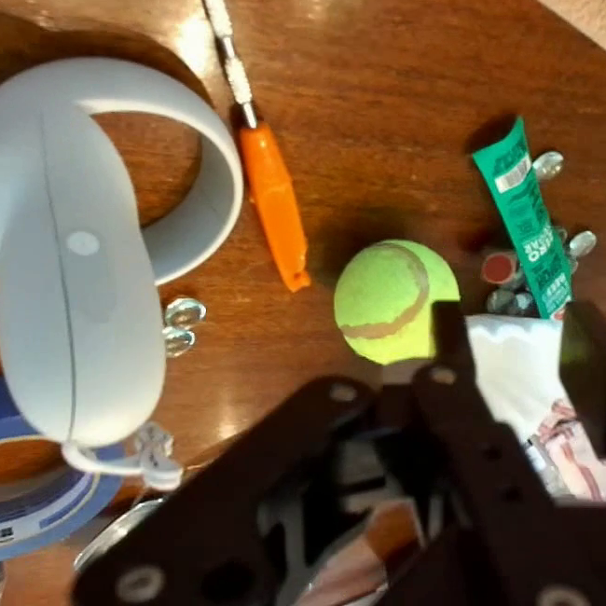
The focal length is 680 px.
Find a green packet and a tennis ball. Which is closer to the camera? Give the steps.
Green packet: at (528, 213), depth ~ 36.6 cm
Tennis ball: at (392, 298), depth ~ 31.5 cm
Comparison: 31.5 < 36.6
Closer: tennis ball
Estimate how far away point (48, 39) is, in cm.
22.2
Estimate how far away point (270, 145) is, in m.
0.28
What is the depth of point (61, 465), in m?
0.38
